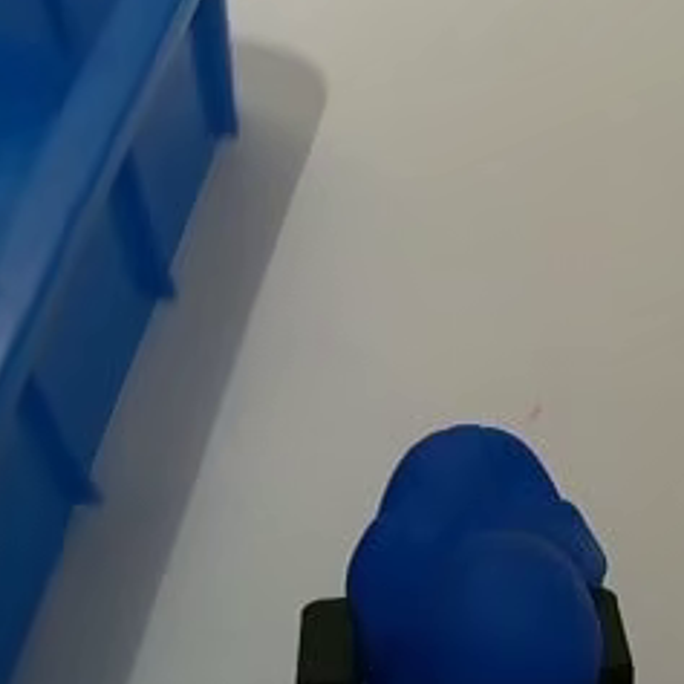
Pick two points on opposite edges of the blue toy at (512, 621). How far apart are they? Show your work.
Physical size ≈ 3.7 cm
Edges: (356, 546), (598, 663)
Size in the image = √((598 − 356)² + (663 − 546)²) = 269 px
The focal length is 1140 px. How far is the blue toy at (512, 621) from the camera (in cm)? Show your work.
Depth = focal length × physical size ÷ size in the image = 1140 × 3.7 ÷ 269 = 15.7 cm
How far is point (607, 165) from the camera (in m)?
0.273
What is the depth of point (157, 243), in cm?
22.4
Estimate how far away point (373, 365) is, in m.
0.239
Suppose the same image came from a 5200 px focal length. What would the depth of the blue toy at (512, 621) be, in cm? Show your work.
Depth = focal length × physical size ÷ size in the image = 5200 × 3.7 ÷ 269 = 71.5 cm
